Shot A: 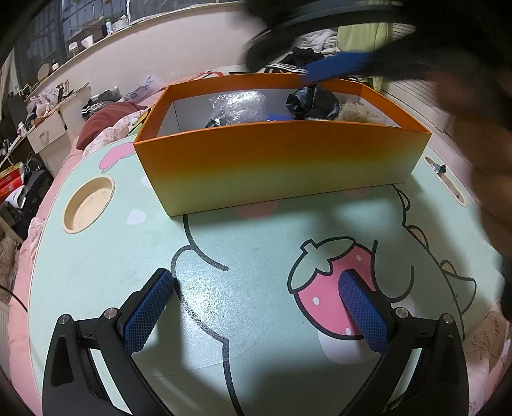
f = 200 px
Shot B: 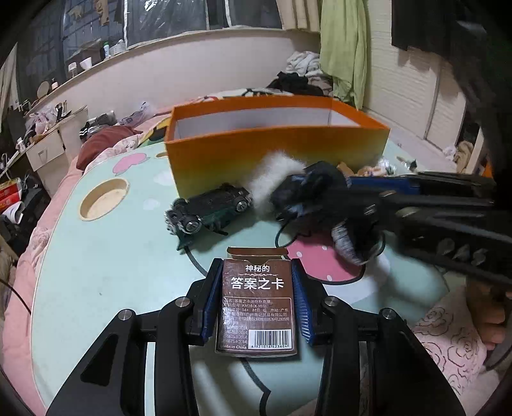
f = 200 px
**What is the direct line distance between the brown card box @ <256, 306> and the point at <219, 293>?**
0.9 inches.

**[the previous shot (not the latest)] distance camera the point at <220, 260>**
5.0 inches.

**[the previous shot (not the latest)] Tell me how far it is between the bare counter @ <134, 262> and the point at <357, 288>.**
5.7 inches.

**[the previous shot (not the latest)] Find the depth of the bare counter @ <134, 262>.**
4.9 inches.

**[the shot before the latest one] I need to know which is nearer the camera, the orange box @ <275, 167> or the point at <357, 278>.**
The point at <357, 278>.

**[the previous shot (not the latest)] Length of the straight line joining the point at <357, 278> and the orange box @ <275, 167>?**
3.3 inches.

